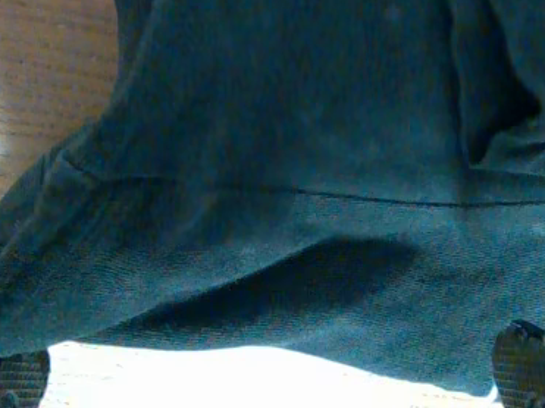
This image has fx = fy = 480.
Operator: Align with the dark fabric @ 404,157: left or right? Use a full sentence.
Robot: Relative to my fingers, the dark fabric @ 404,157 is on my right.
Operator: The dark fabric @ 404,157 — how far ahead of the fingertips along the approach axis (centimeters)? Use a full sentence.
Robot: The approach depth from the fingertips to the dark fabric @ 404,157 is about 3.4 centimeters.
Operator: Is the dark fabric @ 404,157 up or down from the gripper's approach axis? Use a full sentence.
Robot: For pointing at the dark fabric @ 404,157, the required vertical shift in the gripper's frame is up.
